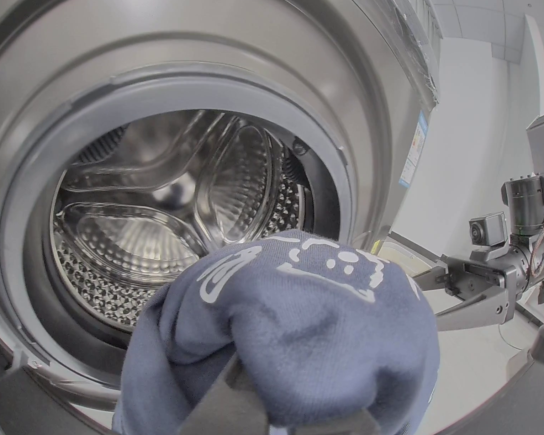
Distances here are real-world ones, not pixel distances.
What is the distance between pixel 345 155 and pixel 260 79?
9.4 cm

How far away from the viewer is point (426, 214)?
178.0 centimetres

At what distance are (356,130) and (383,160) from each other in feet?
0.215

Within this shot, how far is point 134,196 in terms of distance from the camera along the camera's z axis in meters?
0.311

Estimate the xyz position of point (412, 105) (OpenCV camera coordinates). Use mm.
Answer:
(170, -138, 168)

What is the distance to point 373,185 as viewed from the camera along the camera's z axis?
0.648ft

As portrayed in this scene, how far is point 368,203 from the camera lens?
209 mm

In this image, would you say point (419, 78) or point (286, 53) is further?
point (419, 78)

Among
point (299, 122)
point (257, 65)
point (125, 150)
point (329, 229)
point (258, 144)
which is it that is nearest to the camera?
point (257, 65)

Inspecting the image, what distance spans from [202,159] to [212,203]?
101 millimetres

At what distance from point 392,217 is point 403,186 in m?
0.055

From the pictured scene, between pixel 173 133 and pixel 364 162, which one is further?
pixel 173 133

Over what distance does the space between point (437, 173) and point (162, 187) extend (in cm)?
254.0

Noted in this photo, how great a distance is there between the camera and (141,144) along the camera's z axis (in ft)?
0.915

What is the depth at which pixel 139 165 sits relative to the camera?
0.946 feet

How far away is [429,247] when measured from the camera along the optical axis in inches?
69.23

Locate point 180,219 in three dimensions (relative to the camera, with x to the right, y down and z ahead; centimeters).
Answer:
(-19.9, 0.3, 37.8)

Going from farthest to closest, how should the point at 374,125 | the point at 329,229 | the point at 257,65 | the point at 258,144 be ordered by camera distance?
1. the point at 258,144
2. the point at 329,229
3. the point at 374,125
4. the point at 257,65

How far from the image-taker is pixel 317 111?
11.6cm

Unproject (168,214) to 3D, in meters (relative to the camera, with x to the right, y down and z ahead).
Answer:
(-0.217, -0.007, 0.357)

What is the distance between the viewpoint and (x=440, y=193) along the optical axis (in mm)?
1637

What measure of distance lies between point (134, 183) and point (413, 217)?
100.92 inches
